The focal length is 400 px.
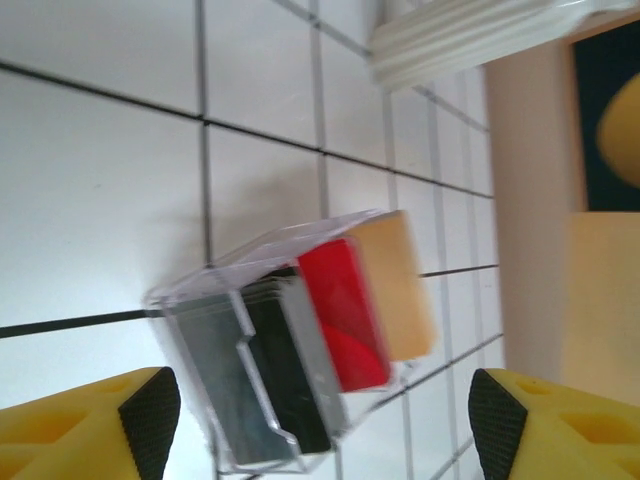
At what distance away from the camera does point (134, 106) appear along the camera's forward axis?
18.6 centimetres

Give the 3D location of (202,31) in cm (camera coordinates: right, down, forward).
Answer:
(-6.4, -11.7, 21.8)

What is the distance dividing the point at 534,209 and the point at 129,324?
0.601 m

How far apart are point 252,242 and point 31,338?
116 millimetres

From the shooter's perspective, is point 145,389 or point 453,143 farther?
point 453,143

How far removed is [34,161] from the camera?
15.4 cm

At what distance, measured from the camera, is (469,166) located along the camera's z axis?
0.524m

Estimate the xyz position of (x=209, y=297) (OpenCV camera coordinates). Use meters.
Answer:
(-0.048, 0.024, 0.174)

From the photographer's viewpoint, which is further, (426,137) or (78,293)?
(426,137)

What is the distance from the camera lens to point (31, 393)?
0.486 feet

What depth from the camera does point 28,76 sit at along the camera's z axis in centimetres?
15.5

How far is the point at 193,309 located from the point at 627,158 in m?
0.617

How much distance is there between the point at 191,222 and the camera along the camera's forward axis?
0.205 metres

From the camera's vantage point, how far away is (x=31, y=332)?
150mm

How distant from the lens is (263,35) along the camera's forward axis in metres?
0.254

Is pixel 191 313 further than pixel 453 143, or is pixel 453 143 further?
pixel 453 143

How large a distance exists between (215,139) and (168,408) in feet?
0.535
